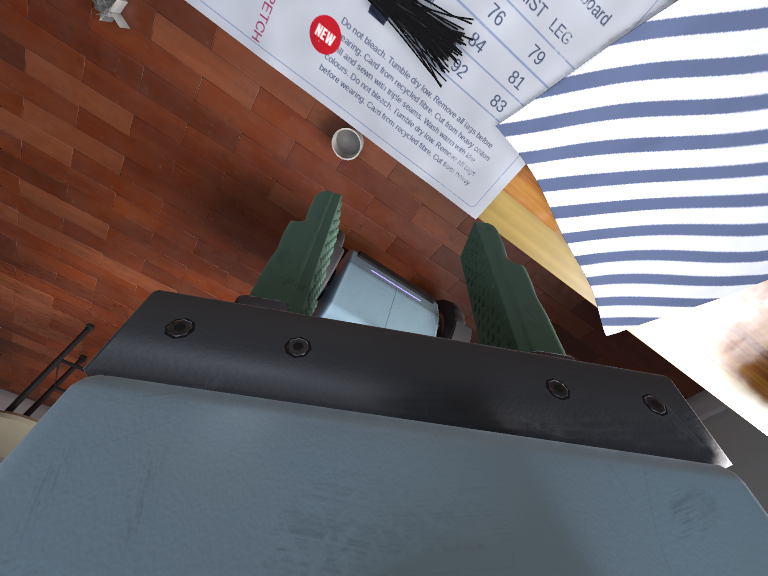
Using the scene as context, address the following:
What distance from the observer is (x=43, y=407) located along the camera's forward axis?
179.1 centimetres

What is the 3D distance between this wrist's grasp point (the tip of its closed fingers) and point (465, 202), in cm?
15.4

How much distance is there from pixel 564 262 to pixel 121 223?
139.5 cm

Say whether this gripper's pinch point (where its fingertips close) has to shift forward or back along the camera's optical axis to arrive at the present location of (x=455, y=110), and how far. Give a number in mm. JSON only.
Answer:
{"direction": "forward", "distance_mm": 97}

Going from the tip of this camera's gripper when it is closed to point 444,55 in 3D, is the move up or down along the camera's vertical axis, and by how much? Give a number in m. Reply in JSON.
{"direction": "up", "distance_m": 0.128}

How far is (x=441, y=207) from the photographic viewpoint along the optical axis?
41.68 inches

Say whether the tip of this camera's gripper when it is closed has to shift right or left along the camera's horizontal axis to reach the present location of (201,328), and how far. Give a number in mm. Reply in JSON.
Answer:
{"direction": "left", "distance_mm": 42}

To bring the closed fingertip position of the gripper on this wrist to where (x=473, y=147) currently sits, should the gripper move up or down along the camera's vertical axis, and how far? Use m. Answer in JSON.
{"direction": "up", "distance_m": 0.083}

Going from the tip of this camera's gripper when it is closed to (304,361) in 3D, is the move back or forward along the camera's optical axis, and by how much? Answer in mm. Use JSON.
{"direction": "back", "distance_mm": 92}

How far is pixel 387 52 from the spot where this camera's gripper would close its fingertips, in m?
0.16

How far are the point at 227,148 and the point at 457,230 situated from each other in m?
0.76

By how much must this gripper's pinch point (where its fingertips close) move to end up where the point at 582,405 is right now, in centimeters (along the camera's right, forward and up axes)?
(2.8, -8.7, -5.0)

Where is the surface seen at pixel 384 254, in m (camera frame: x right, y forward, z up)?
(0.002, 1.165, 0.117)

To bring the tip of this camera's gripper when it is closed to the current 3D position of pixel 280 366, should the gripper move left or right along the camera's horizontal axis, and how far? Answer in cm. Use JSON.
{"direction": "left", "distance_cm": 2.7}

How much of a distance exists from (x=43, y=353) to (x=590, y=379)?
7.378 feet

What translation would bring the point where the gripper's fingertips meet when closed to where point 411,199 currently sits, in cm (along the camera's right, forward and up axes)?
(7.8, 90.1, 25.2)

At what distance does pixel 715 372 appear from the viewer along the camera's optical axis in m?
0.38

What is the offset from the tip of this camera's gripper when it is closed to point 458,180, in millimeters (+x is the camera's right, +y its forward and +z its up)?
(53, 125, 62)

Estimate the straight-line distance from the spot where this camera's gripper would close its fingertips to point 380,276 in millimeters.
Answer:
844

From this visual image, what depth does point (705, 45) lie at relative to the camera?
21.9 cm
